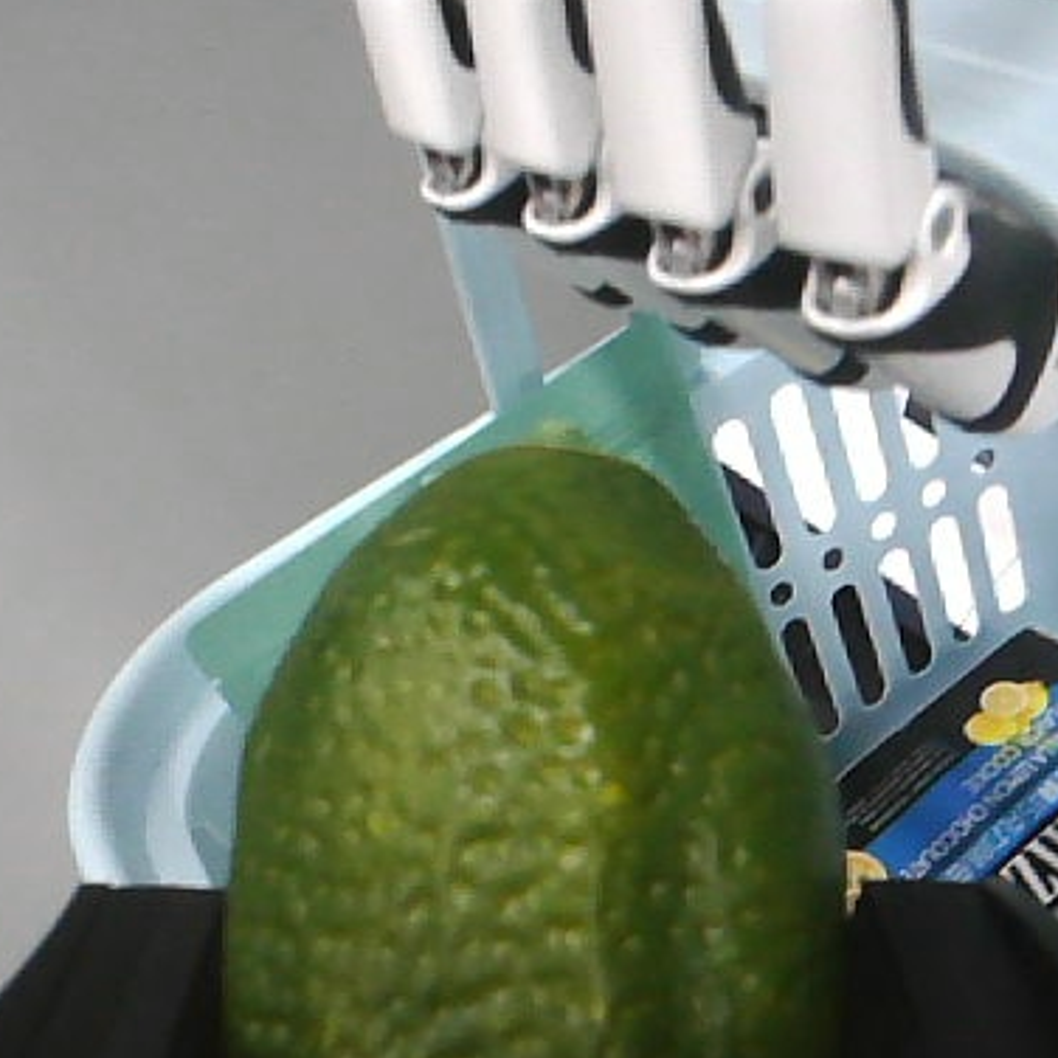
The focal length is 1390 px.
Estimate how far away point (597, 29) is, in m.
0.15
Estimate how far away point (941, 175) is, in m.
0.16
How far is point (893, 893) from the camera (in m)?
0.12
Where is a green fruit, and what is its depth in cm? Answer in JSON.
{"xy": [533, 941], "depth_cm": 10.2}
